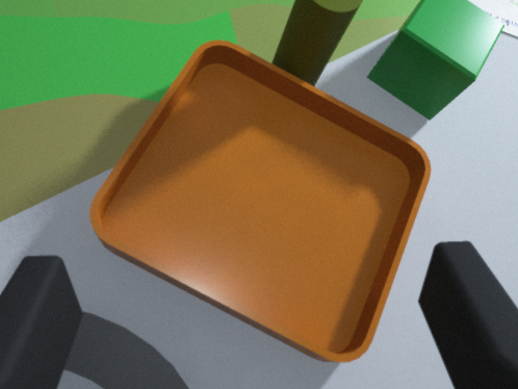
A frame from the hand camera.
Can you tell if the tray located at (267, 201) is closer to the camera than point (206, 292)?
no
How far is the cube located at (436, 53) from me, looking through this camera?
17.0 cm
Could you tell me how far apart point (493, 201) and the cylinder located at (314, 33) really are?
10.7 cm
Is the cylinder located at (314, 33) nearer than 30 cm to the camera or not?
yes
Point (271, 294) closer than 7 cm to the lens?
no
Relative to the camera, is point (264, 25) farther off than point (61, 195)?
yes
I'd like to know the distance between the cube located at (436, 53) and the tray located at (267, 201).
8.5 cm
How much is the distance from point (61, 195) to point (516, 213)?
18.4 cm
